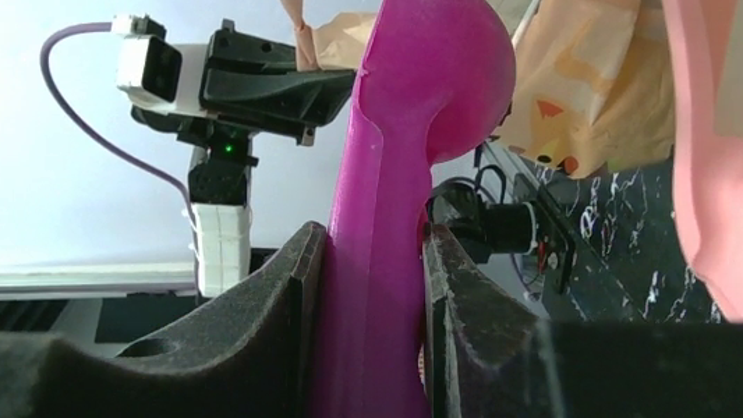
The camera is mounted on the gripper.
forward gripper travel left to the scoop located at 437,75 - 4 cm
required lateral move for the scoop located at 437,75 - right
